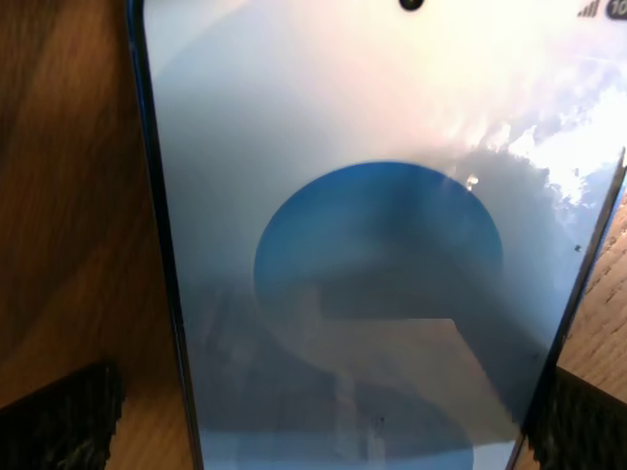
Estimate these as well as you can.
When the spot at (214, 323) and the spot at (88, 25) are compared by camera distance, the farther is the spot at (214, 323).
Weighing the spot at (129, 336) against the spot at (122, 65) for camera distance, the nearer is the spot at (122, 65).
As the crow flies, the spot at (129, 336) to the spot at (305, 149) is 6 centimeters.
